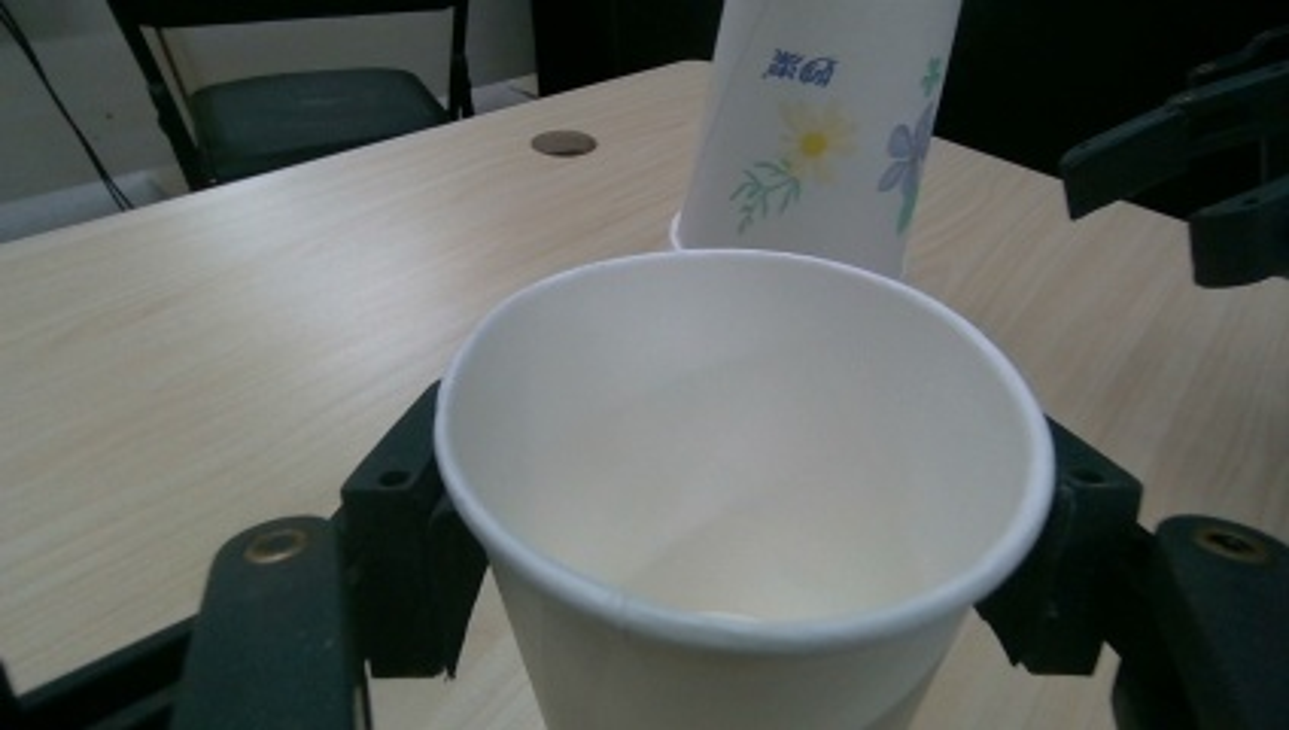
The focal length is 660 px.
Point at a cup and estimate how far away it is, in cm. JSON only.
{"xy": [746, 448], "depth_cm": 11.2}
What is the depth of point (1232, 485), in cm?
27.2
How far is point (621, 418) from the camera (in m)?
0.103
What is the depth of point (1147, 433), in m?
0.293
